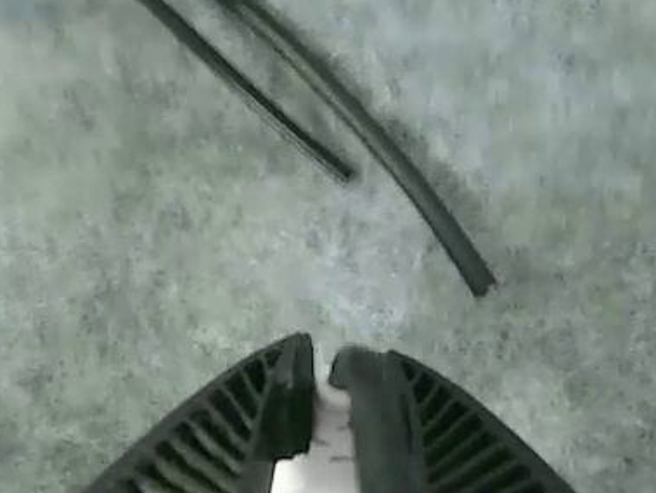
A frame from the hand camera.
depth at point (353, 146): 17.7 cm
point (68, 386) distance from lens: 18.6 cm
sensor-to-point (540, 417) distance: 15.7 cm
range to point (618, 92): 16.3 cm
